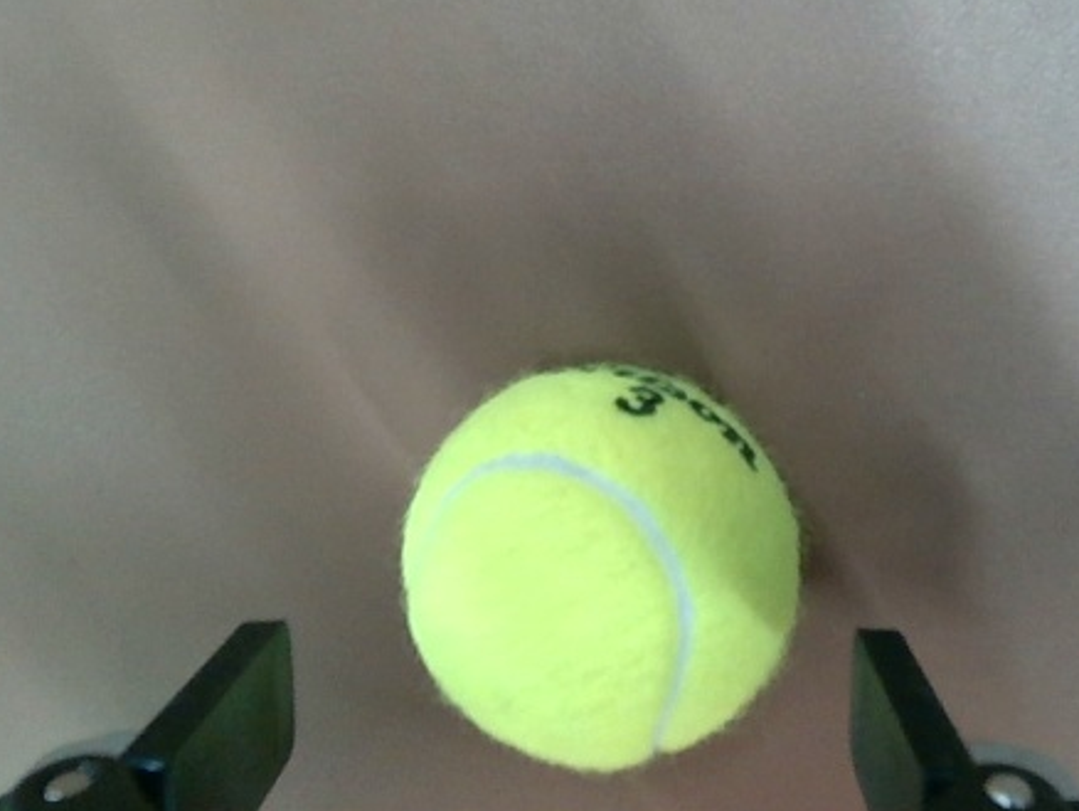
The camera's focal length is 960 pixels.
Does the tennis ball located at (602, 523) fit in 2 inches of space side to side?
No
